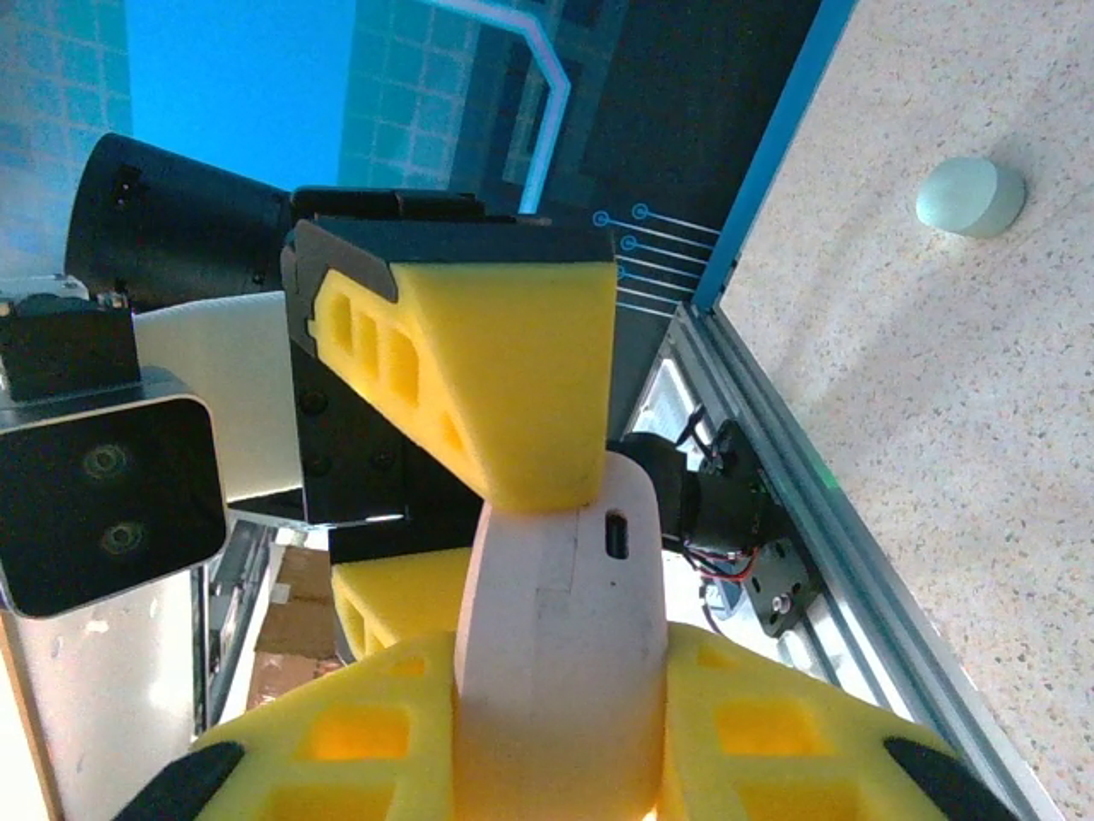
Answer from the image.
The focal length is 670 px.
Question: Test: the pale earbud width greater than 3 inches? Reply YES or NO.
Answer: NO

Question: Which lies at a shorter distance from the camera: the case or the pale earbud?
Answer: the case

